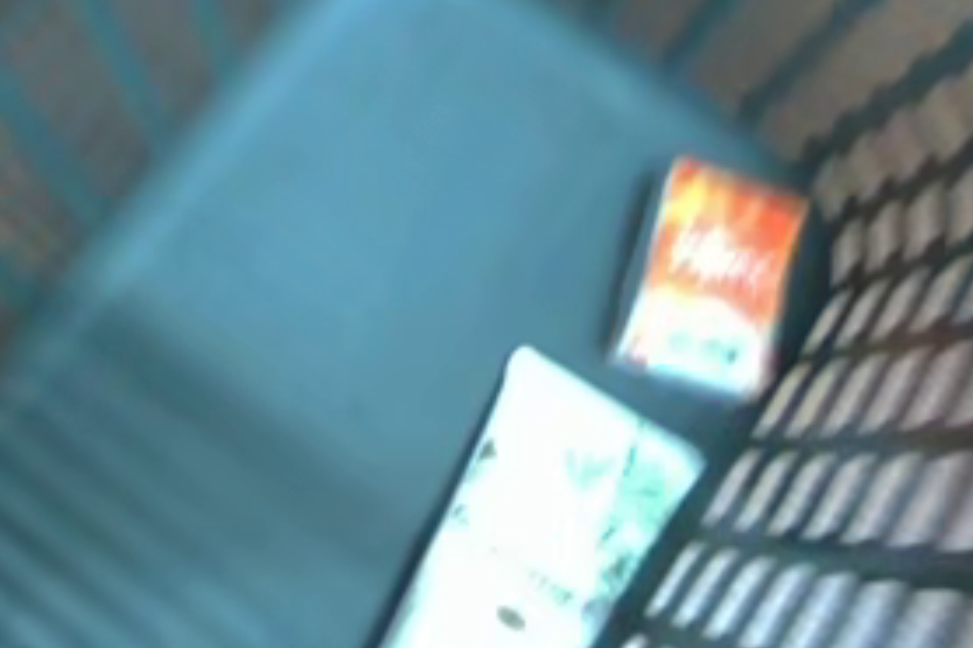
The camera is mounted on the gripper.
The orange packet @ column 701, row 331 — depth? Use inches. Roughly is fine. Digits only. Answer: 16
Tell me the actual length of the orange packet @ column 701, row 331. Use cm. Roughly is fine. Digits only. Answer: 8
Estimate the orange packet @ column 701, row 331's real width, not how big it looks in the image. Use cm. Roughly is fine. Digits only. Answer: 5
